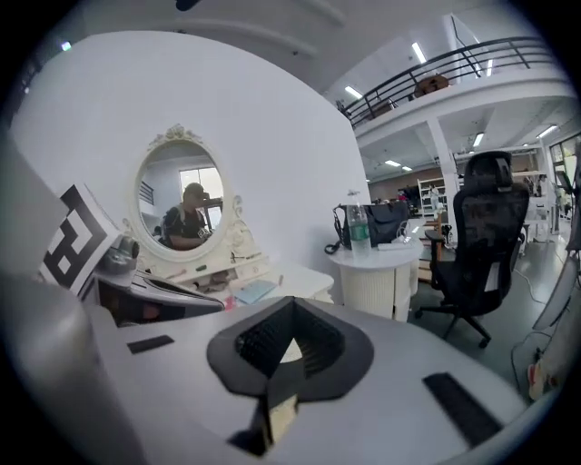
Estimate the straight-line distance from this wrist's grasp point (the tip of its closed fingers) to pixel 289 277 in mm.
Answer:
475

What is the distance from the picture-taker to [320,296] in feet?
1.490

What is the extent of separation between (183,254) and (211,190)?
353mm

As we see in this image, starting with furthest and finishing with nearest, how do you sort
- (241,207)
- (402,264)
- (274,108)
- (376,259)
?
(274,108), (241,207), (376,259), (402,264)

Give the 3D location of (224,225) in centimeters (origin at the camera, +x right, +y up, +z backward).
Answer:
(-35.0, 2.9, -65.5)

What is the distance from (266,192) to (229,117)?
20.74 inches

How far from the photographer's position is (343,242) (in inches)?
30.62

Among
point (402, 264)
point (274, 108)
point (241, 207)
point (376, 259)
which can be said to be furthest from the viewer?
point (274, 108)

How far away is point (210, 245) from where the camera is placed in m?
0.617

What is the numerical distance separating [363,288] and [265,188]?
2.487 ft

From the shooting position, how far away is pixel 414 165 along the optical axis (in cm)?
389.1

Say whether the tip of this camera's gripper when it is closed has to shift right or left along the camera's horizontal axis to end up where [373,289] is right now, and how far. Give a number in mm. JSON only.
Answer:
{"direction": "right", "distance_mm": 392}

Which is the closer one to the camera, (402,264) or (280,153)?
(402,264)

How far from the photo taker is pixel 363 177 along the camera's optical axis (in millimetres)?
1423

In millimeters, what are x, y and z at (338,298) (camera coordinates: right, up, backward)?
(397, -597, -1120)

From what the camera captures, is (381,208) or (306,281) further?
(381,208)

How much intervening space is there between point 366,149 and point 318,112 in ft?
9.607

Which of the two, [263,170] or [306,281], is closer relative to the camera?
[306,281]

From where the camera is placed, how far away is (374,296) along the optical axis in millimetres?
582

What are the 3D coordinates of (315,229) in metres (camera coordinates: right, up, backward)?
(0.159, 0.014, -0.981)

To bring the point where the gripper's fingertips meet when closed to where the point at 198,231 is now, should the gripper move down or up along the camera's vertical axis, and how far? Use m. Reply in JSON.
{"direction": "up", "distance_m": 0.054}

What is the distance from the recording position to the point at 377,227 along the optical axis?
67.8cm

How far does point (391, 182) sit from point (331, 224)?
549.3 centimetres

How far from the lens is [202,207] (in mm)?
626

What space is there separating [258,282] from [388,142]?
410.7 cm

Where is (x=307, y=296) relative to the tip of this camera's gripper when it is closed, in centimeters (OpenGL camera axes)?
(5.1, -15.3, -30.2)

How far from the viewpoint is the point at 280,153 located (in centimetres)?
83.5
